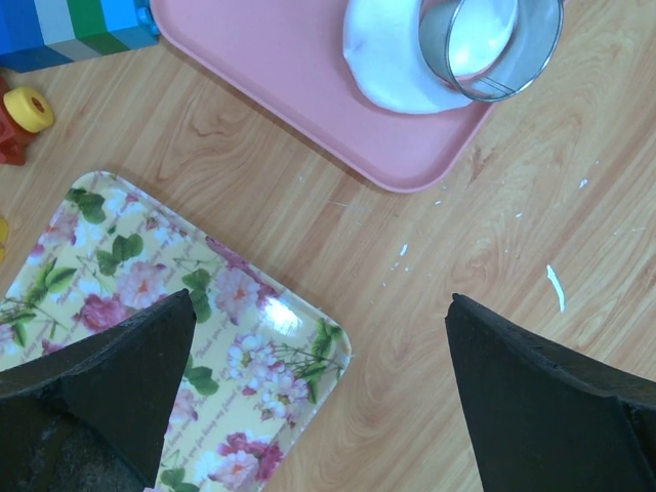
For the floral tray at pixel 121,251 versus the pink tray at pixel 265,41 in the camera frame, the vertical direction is down.
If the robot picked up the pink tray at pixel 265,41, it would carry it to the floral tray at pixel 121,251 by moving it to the left in the frame.
